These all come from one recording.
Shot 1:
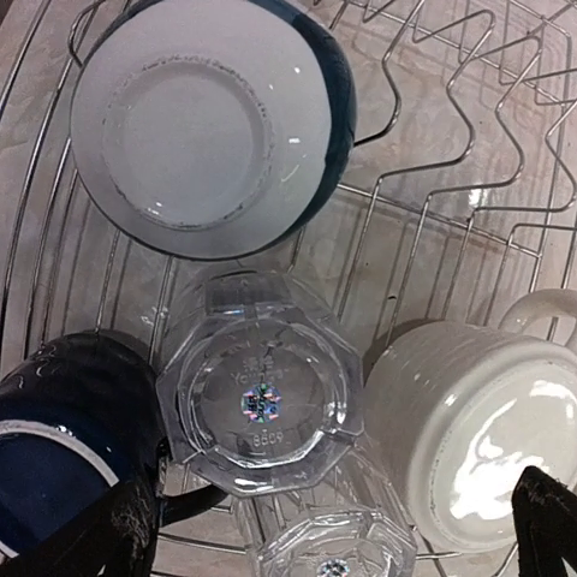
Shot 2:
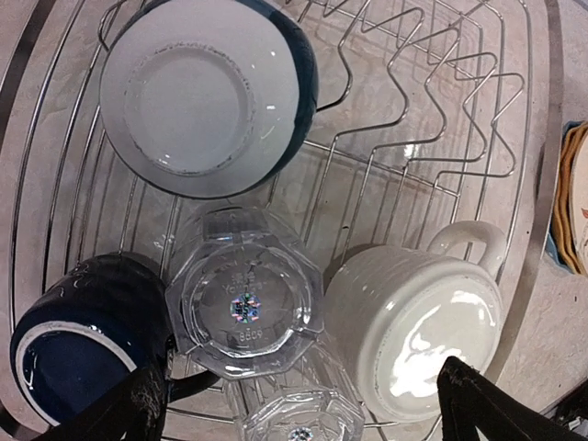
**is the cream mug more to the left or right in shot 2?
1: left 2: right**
2: right

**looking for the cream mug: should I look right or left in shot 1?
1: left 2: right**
2: right

